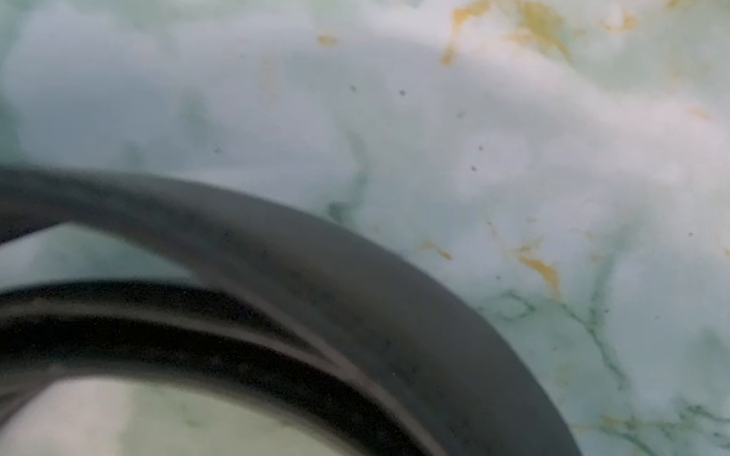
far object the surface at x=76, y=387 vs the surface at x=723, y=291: The surface at x=76, y=387
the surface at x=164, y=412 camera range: 11.8 centimeters
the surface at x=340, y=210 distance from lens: 11.7 centimeters
